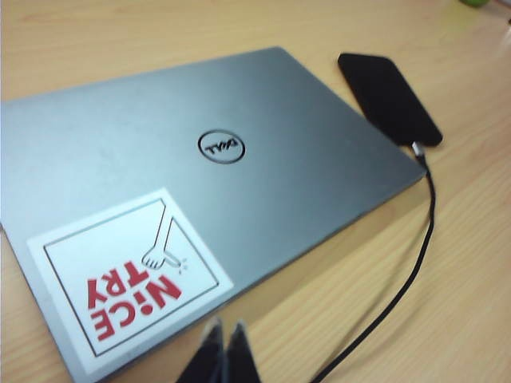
from the fingertips, is the phone under 59 centimeters away
(yes/no) -> yes
Would a 8.5 centimeters advance of the TCP along its approach vector fall short of the laptop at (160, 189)? (yes/no) -> yes
can u tell if the white sticker is left or right of gripper
Tell me briefly. -> Left, as far as I can tell.
What is the lateral distance, with direction, from the gripper tips to the laptop? Tell me briefly. -> Something like 6.6 centimeters to the left.
